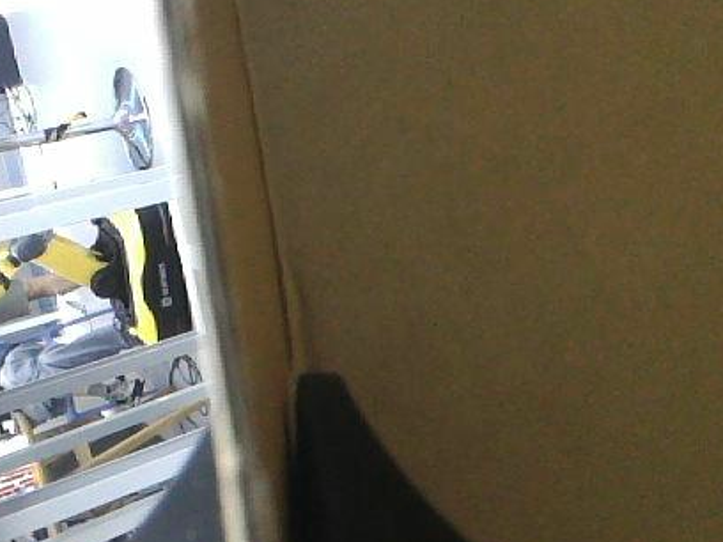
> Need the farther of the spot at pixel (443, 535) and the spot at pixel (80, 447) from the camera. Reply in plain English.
Comparing the spot at pixel (80, 447) and the spot at pixel (443, 535), the more distant object is the spot at pixel (80, 447).
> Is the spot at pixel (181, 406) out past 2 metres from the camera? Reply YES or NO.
YES
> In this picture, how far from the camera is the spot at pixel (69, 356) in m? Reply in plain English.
The picture puts the spot at pixel (69, 356) at a depth of 3.51 metres.
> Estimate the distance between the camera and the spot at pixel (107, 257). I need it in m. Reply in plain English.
From the viewpoint of this photo, the spot at pixel (107, 257) is 3.60 metres away.
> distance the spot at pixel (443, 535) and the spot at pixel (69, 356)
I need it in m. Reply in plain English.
The 3D distance between the spot at pixel (443, 535) and the spot at pixel (69, 356) comes to 3.65 metres.
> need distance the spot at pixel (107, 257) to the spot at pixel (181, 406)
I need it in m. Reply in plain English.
In the real scene, the spot at pixel (107, 257) and the spot at pixel (181, 406) are separated by 0.86 metres, point to point.
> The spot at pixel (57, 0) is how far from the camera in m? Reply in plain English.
The spot at pixel (57, 0) sits 3.94 metres from the camera.
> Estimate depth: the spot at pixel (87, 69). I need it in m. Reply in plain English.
The estimated depth of the spot at pixel (87, 69) from the camera is 3.85 metres.
